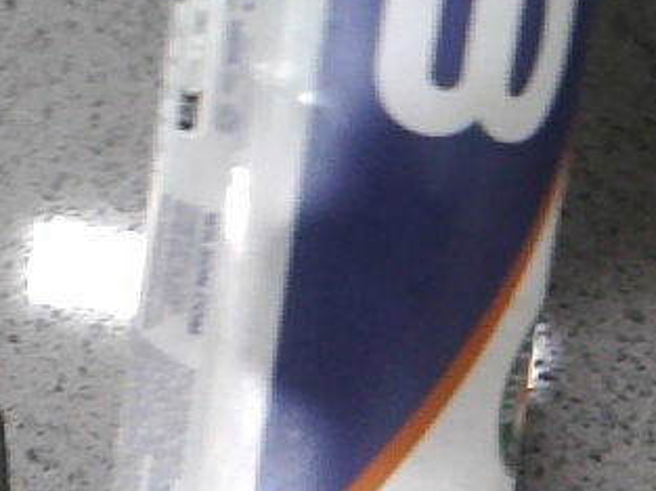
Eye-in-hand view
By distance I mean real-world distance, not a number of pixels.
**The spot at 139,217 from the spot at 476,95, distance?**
110 millimeters

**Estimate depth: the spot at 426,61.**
149 millimeters

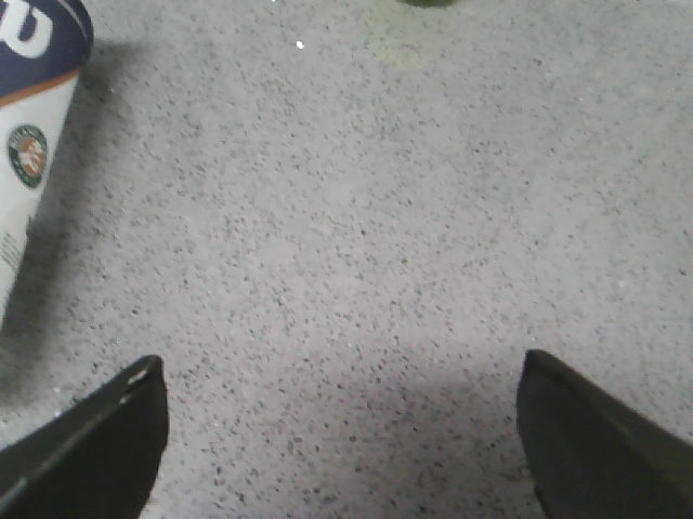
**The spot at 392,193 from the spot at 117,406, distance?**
229 millimeters

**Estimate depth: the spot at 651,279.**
285 millimeters

